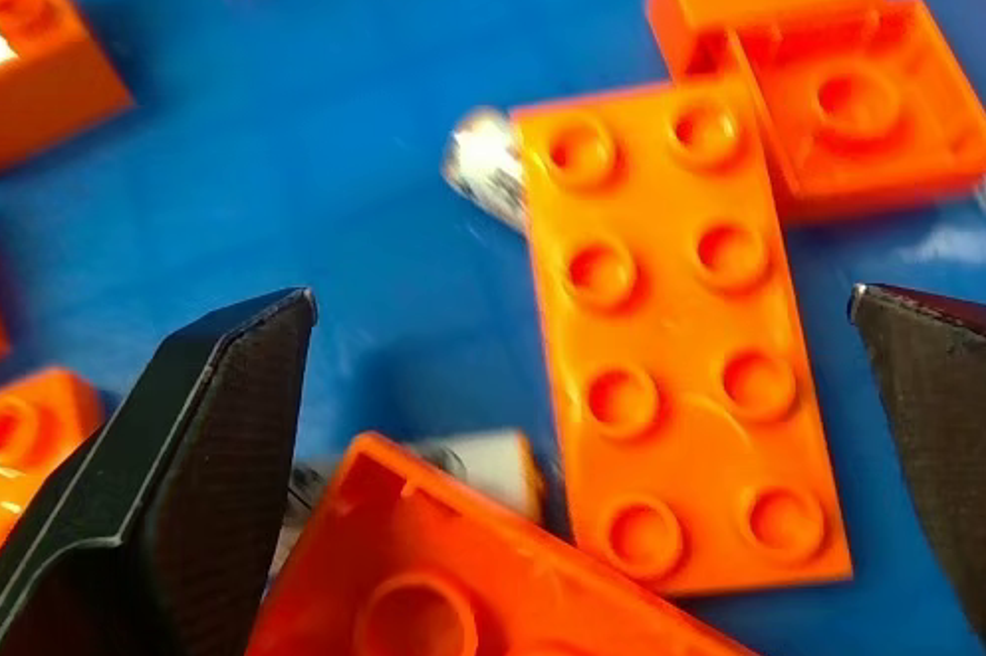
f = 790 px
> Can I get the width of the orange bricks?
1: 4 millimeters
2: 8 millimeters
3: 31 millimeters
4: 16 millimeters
3: 31 millimeters
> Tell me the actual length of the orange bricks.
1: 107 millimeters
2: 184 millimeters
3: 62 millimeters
3: 62 millimeters
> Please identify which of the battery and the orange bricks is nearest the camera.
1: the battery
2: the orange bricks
2: the orange bricks
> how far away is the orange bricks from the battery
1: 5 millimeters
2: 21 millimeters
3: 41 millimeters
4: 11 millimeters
3: 41 millimeters
